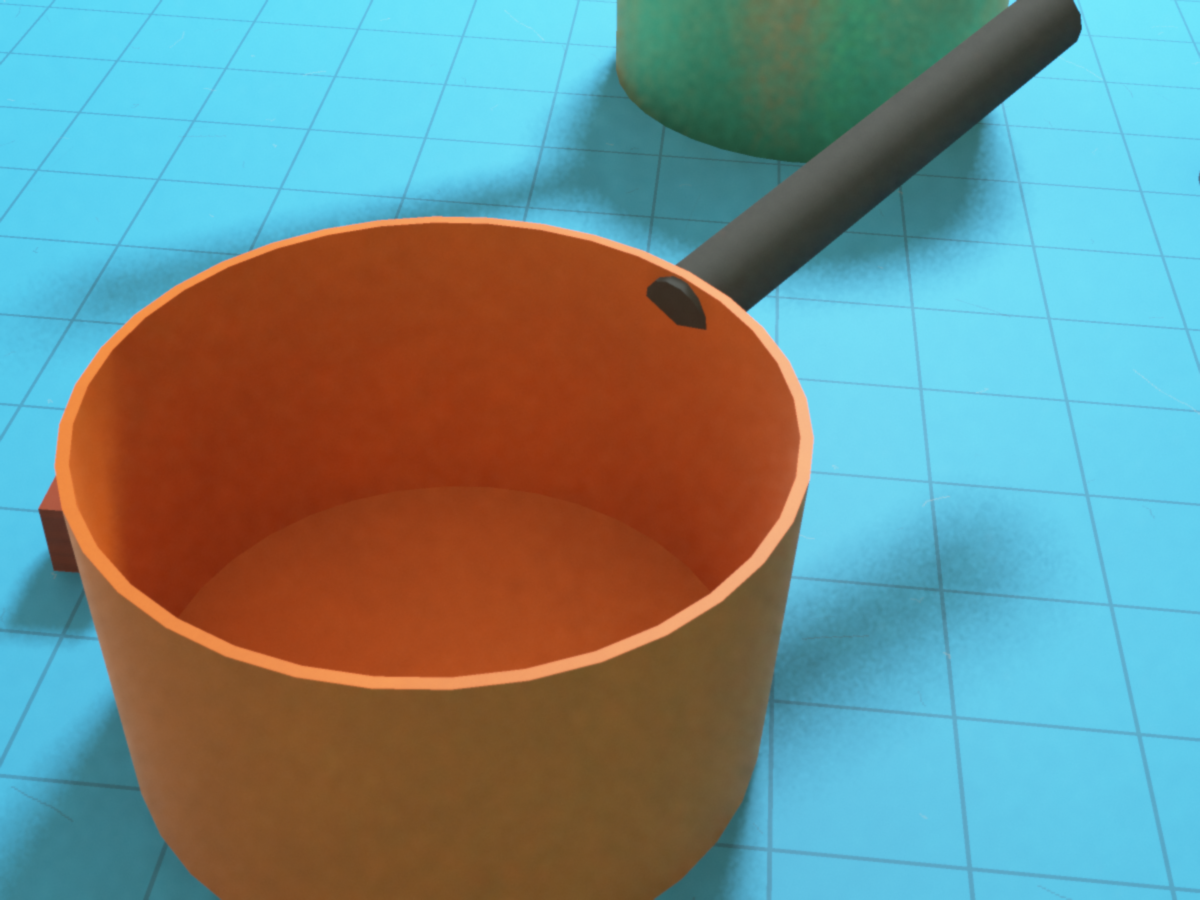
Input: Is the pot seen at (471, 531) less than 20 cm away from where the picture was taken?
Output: No
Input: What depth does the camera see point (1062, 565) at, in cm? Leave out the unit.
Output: 47.4
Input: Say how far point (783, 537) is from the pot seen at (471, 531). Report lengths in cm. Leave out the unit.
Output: 15.2
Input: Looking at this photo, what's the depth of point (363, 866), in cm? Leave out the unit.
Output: 34.1
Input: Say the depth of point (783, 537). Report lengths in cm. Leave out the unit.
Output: 33.9
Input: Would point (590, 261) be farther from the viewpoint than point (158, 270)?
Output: No
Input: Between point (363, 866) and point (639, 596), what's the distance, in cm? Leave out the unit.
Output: 13.6
